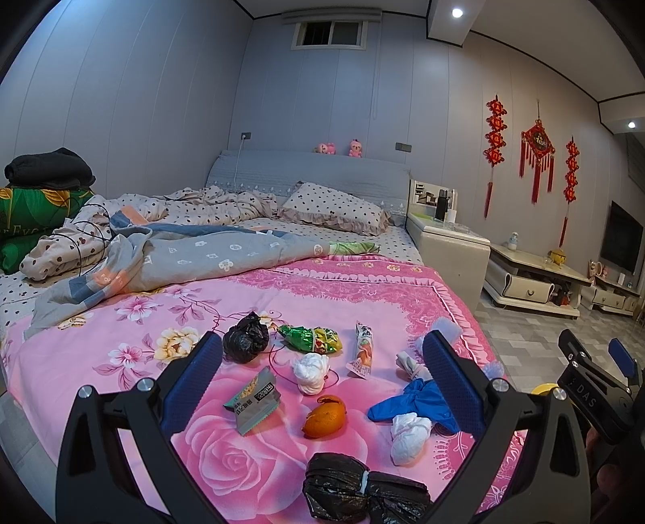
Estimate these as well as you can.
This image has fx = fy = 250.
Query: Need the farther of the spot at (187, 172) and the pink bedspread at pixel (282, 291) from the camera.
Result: the spot at (187, 172)
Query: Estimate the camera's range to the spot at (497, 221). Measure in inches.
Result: 84.5 in
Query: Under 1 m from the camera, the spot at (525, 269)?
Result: nope
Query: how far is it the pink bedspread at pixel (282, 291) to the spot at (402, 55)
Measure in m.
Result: 2.782 m
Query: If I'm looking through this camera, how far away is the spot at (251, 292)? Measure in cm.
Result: 58.9 cm
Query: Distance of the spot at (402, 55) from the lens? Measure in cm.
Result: 186.9 cm
